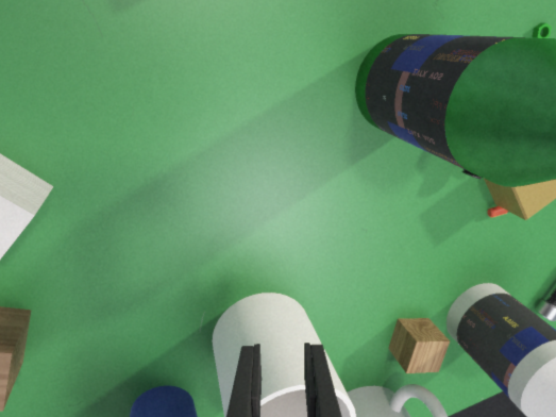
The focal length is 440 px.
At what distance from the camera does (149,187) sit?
26.4 cm

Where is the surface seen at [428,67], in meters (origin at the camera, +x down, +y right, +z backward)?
(-0.065, 0.070, -0.202)

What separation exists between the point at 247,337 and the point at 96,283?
0.102 metres

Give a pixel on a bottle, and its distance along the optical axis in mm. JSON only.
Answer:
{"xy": [514, 110], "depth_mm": 159}

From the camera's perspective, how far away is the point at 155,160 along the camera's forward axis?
0.259 metres

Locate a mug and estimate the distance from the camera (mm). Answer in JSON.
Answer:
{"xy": [281, 374], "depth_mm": 239}

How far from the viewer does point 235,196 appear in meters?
0.280

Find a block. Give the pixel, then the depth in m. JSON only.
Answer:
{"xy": [418, 345], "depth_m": 0.329}

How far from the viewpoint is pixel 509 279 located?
0.368 m

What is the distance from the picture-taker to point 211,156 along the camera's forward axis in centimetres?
26.7

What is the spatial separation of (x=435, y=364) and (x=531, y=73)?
25.3 cm

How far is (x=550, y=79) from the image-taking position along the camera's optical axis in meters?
0.153

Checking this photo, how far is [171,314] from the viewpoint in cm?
30.1

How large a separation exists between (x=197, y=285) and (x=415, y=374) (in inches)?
8.58

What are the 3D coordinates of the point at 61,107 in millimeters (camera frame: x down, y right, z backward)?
(-54, -117, -237)

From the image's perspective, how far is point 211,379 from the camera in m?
0.330
